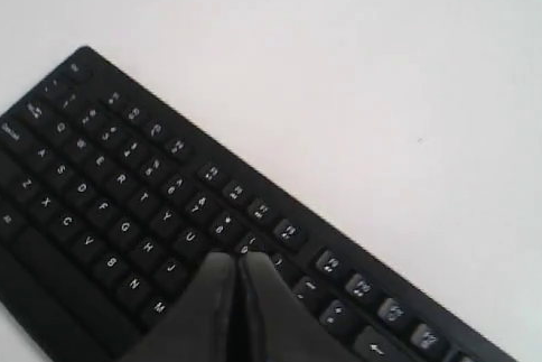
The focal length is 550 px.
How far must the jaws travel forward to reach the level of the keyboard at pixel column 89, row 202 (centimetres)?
19.2
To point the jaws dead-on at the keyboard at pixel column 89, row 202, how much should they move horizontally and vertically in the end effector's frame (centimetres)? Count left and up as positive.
(8.0, -5.6)
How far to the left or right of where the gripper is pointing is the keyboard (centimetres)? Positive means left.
8.0
